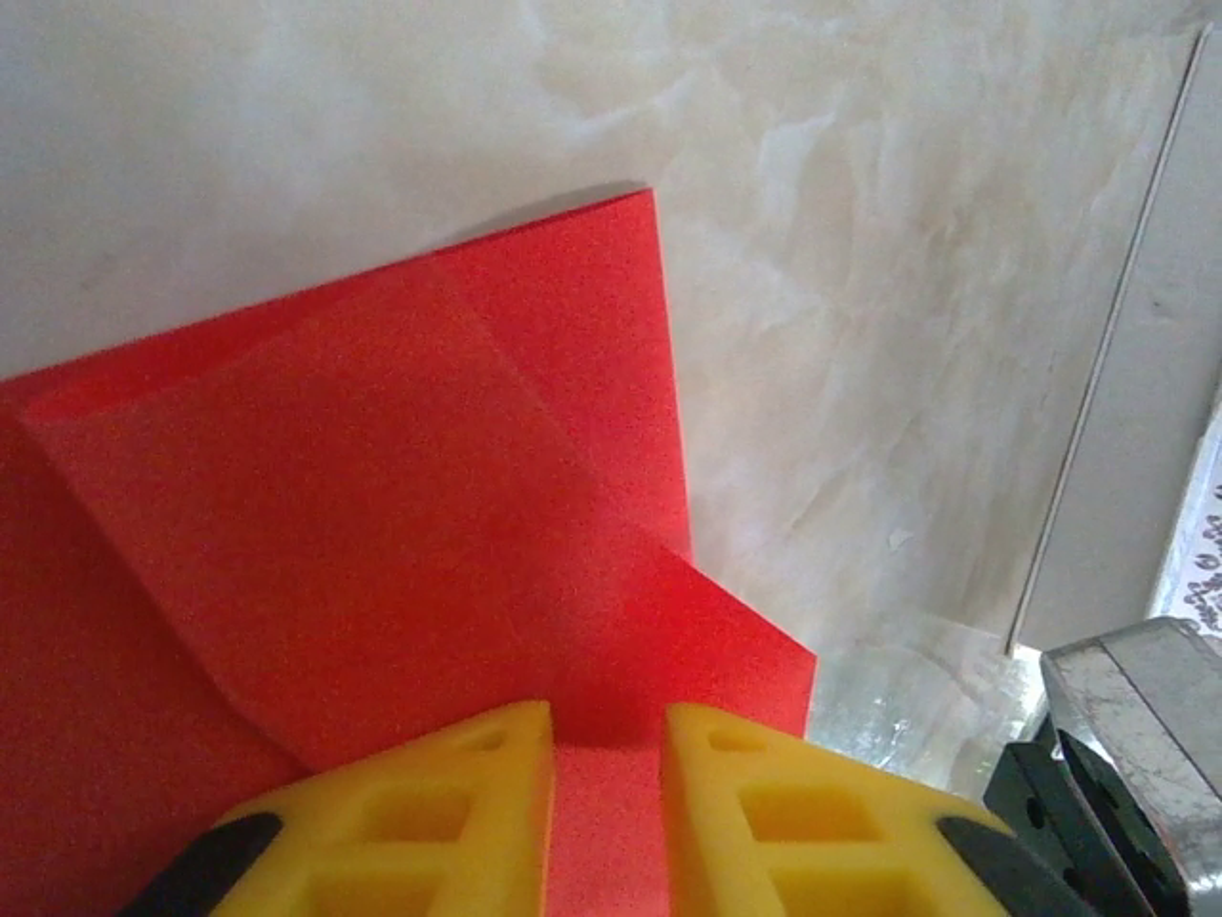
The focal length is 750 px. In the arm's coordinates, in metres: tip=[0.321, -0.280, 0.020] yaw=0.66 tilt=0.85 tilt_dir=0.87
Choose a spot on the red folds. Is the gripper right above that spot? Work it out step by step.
Red folds: at (382, 497)
Spot straight below the gripper: (584, 727)
Gap right in the picture ≈ -0.025 m
Gap up in the picture ≈ 0.037 m
Picture right, in the arm's axes = (cos(yaw), sin(yaw)) = (cos(0.66), sin(0.66)) = (0.790, 0.613)
Picture up, in the arm's axes = (-sin(yaw), cos(yaw)) = (-0.613, 0.790)
Move = gap right × picture right + gap up × picture up = -0.025 × (0.790, 0.613) + 0.037 × (-0.613, 0.790) = (-0.042, 0.014) m
New position = tip + move = (0.321, -0.280) + (-0.042, 0.014) = (0.279, -0.266) m
Length of the move = √((-0.042)² + 0.014²) = 0.044 m
Lined up (within 0.02 m)? 0.044 ≥ 0.02, so no
